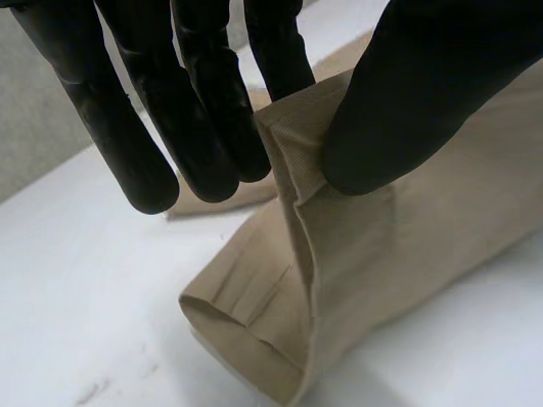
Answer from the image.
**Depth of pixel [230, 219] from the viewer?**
In camera coordinates, pixel [230, 219] has a depth of 37.5 cm.

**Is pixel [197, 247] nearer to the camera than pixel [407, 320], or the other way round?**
Measured from the camera, the closer of pixel [407, 320] and pixel [197, 247] is pixel [407, 320].

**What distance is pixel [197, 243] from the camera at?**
Relative to the camera, pixel [197, 243] sits at a depth of 36.4 cm.

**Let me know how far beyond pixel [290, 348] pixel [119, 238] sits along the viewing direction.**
In this image, pixel [119, 238] is behind pixel [290, 348] by roughly 19.2 cm.

